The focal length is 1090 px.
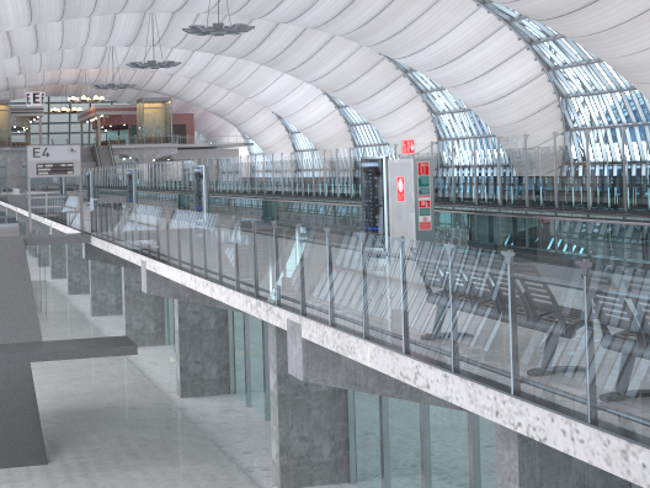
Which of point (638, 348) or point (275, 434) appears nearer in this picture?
point (638, 348)

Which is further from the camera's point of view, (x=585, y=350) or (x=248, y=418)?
(x=248, y=418)

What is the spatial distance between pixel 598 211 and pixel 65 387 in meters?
21.3

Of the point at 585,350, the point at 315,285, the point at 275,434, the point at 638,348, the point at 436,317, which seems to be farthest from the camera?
the point at 275,434

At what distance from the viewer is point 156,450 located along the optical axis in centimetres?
2644

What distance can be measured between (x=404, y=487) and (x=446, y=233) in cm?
508

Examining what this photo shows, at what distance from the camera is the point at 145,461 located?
2544 cm

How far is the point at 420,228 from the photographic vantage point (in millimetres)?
18058

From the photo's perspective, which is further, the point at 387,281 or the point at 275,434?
the point at 275,434

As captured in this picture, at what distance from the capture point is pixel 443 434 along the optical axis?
19.6 m

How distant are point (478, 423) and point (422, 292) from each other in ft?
30.3

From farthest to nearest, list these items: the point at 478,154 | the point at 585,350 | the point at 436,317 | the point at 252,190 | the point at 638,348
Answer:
the point at 252,190 > the point at 478,154 > the point at 436,317 > the point at 585,350 > the point at 638,348

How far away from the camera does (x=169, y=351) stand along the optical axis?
4126cm

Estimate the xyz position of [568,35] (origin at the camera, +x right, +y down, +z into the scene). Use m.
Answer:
(12.56, -10.86, 57.62)

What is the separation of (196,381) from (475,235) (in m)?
16.2

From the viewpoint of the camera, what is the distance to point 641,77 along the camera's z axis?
188 ft

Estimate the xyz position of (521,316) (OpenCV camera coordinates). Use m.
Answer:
(1.40, 0.51, 8.07)

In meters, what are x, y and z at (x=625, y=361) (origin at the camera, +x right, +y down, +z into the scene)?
(1.82, 0.71, 6.92)

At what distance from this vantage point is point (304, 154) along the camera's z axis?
104 feet

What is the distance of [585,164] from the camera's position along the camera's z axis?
18.4 meters

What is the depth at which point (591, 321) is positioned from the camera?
7.24 m

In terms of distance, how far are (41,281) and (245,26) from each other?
17.7 meters

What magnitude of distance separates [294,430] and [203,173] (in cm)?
1106
